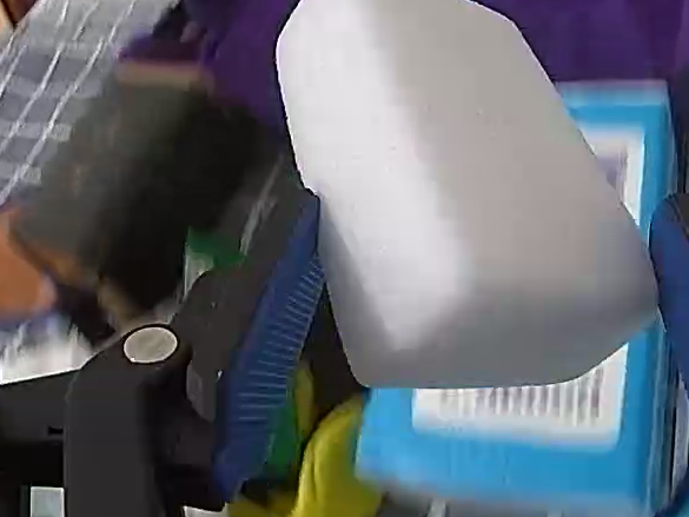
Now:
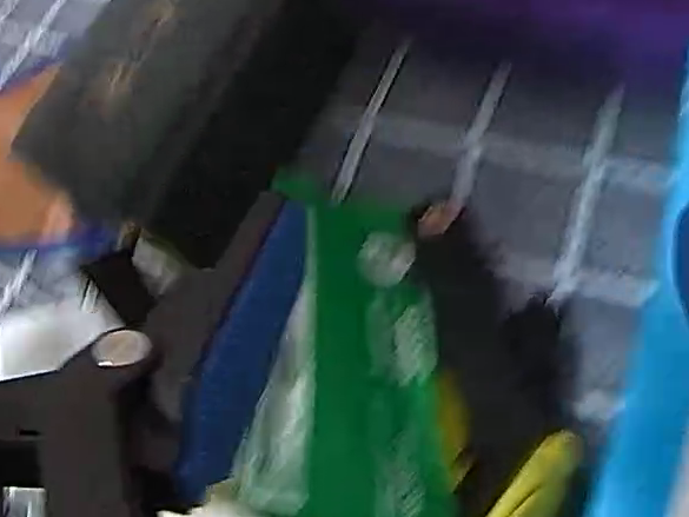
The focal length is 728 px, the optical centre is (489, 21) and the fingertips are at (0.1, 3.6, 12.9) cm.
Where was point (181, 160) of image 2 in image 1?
[128, 233]
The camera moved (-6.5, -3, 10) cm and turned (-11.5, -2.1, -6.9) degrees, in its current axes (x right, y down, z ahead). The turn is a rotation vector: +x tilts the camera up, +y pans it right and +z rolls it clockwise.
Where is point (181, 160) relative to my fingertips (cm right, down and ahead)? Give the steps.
Same point in image 1: (128, 233)
Lens distortion: too large to triangulate
Estimated depth: about 20.6 cm
Right of the camera: about -9.4 cm
Down from the camera: about 4.3 cm
Offset = (right, down, depth) - fingertips = (-9.4, 4.3, 20.6) - (0.1, 3.6, 12.9) = (-9.5, 0.7, 7.7) cm
Would the fingertips close on that exact spot? no
